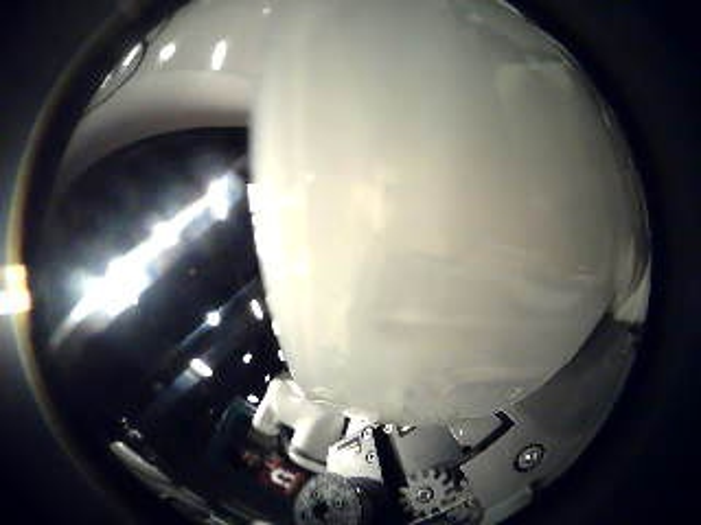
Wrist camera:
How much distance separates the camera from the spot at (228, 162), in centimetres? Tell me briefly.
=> The distance between the lens and the spot at (228, 162) is 230.1 cm.
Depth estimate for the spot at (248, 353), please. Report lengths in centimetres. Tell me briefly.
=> In this image, the depth of the spot at (248, 353) is roughly 340.8 cm.
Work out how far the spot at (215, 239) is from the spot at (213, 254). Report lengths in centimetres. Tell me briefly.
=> The Euclidean distance from the spot at (215, 239) to the spot at (213, 254) measures 28.0 cm.
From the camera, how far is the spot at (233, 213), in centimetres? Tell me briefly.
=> The spot at (233, 213) appears at a camera distance of 267.5 cm.
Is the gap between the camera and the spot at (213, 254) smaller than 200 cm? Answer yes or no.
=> No.
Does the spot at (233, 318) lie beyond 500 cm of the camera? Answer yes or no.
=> No.
